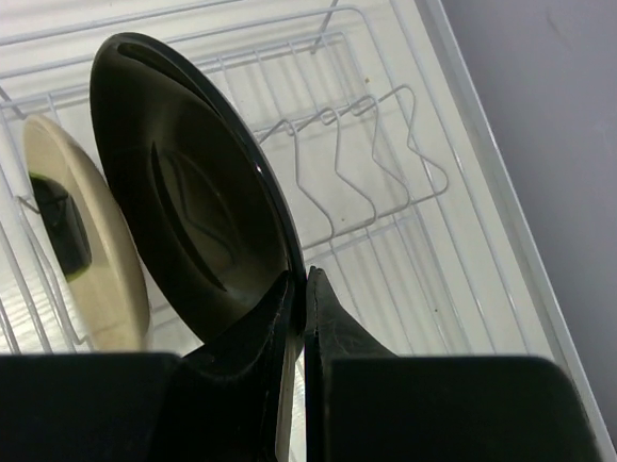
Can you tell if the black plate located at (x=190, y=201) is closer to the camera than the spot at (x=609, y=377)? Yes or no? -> yes
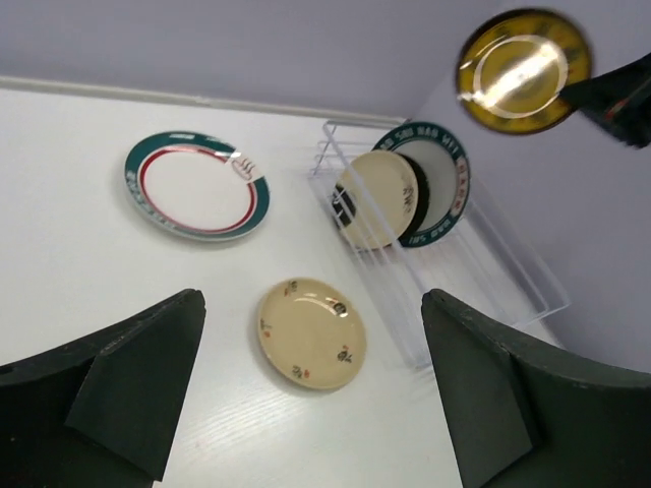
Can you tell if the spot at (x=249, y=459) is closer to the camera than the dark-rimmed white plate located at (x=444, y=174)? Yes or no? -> yes
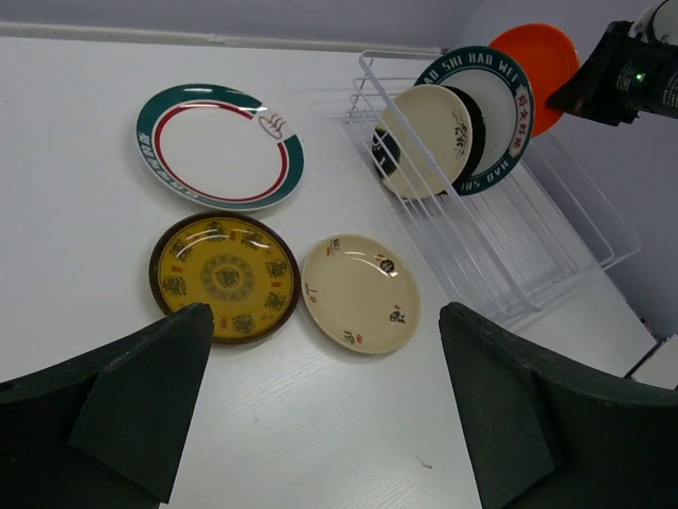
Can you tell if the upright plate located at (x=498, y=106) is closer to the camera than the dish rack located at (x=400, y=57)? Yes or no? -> yes
